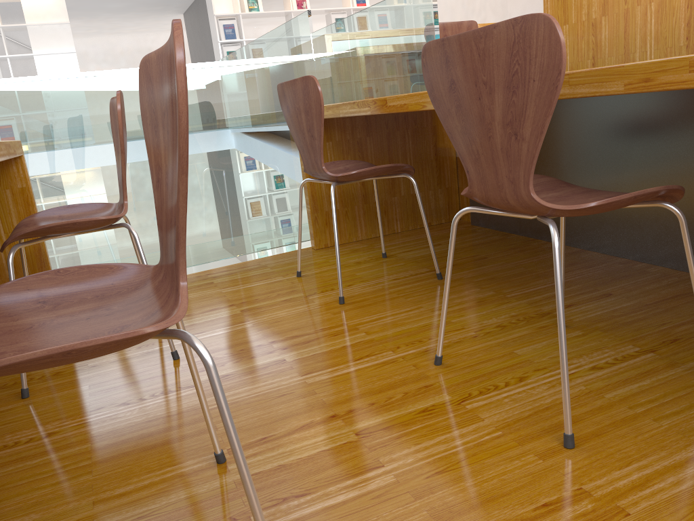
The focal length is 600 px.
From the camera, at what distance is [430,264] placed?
2208mm

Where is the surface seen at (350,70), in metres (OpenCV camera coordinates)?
(0.02, -0.84, 2.64)

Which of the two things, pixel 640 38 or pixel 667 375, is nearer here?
pixel 667 375

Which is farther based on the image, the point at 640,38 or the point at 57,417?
the point at 640,38

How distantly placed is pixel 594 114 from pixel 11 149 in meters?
1.80

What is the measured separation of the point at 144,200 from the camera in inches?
91.5

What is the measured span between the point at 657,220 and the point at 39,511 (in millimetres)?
1784

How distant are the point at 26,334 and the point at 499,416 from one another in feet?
2.65

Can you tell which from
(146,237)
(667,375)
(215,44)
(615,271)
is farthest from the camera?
(215,44)

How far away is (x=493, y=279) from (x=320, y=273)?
65cm

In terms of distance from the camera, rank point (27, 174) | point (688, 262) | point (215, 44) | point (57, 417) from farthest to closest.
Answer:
point (215, 44) > point (27, 174) > point (57, 417) > point (688, 262)

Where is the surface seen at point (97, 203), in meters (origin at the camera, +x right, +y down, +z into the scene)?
(-0.74, -0.17, 1.79)

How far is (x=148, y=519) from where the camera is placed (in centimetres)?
94

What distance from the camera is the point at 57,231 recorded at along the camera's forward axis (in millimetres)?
1453

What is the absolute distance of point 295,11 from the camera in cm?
817

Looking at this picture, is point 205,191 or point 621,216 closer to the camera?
point 621,216

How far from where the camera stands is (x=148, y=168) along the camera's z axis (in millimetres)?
2313

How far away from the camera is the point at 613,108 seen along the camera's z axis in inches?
75.6

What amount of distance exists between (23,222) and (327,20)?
25.5 feet

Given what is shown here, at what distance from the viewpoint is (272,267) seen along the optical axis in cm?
243

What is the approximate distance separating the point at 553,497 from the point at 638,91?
2.15 ft

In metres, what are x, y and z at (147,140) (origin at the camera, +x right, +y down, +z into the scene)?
(-0.29, -0.18, 0.89)

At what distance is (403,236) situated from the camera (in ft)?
8.89
